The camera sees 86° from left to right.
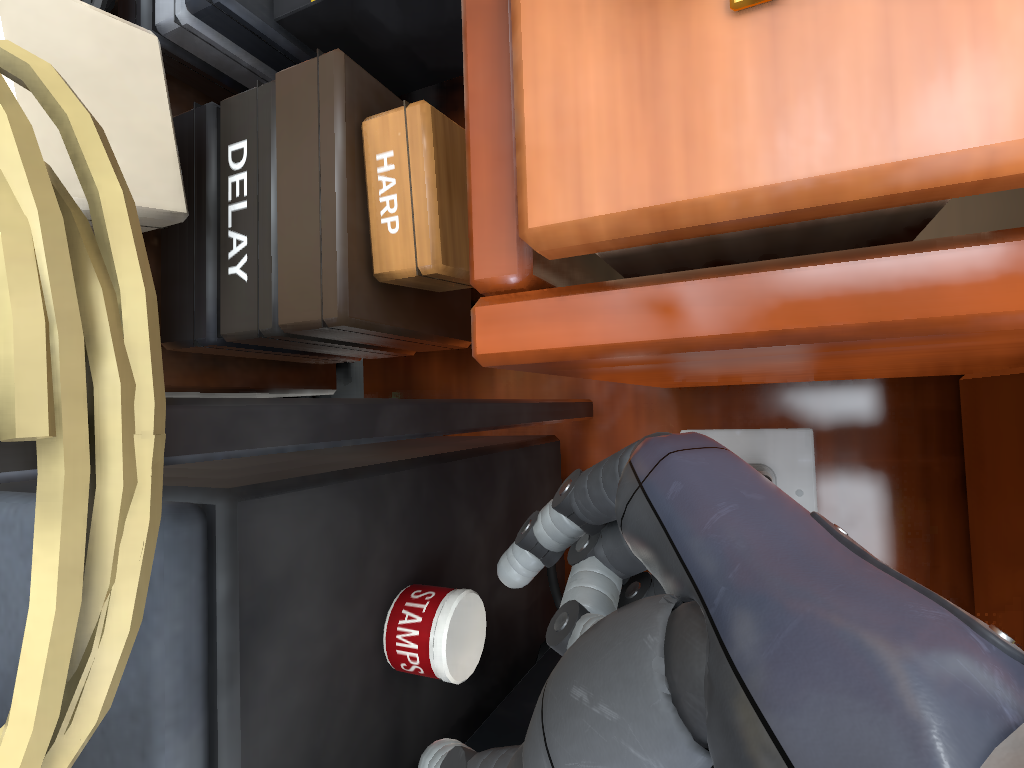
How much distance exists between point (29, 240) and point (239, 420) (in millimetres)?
55

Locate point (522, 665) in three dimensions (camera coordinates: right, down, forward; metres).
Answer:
(0.006, 0.165, 0.324)

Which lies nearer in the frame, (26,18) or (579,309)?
(579,309)

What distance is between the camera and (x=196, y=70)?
35.6cm

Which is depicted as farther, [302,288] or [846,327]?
[302,288]

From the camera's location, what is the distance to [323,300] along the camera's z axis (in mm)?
291

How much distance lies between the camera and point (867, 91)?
9.2cm

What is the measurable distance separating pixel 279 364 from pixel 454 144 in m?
0.23

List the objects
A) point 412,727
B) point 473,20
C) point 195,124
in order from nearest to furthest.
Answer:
point 473,20 → point 412,727 → point 195,124

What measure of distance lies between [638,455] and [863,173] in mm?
73

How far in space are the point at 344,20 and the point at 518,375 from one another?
0.854 ft

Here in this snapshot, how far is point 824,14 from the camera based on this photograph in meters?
0.10

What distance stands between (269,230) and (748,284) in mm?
281

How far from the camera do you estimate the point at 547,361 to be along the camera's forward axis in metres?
0.14

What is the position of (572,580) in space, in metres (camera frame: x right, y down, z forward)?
(0.019, 0.060, 0.170)

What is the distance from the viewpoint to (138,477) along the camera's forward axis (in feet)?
0.36

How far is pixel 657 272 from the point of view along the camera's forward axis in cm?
17.7

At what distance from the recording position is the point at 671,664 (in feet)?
0.29

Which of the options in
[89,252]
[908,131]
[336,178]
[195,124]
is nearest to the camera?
[908,131]

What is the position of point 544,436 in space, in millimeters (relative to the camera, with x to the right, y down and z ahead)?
(23, 37, 387)

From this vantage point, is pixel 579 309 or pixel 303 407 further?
pixel 303 407

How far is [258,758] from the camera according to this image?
15.9 centimetres
